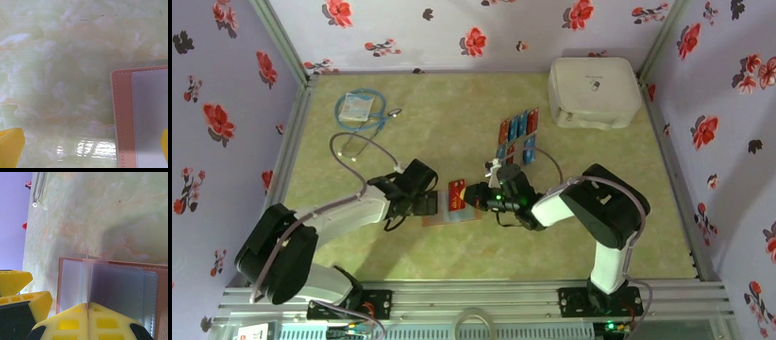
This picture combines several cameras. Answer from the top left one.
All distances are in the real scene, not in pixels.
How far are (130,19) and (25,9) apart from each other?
9.5 cm

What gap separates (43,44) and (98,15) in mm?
56

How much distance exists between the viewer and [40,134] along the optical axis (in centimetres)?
12.8

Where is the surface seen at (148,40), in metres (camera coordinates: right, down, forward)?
(0.056, -0.038, 0.117)

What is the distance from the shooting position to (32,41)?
0.417 feet

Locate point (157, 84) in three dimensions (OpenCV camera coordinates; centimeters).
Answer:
(6.4, 0.0, 11.7)

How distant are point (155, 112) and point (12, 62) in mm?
137

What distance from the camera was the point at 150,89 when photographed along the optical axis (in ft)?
0.385

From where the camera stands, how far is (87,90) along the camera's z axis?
4.85 inches

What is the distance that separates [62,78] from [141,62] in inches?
2.80

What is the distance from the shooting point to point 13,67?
12.9cm

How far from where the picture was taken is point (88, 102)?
0.123 m

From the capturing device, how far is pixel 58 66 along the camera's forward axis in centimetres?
12.5

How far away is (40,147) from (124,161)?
0.255 ft

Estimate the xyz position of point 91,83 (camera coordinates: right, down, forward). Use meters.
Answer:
(0.007, 0.000, 0.123)

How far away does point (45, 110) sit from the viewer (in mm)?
127

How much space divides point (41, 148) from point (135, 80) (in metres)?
0.106

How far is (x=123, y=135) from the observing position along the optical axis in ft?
0.396
